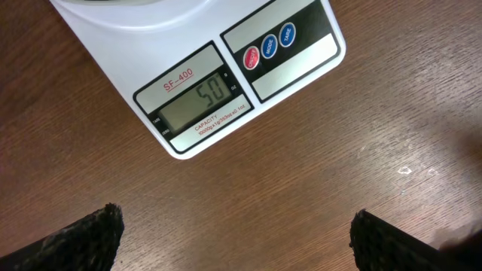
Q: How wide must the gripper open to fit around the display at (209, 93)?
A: That'd be about 1.9 cm.
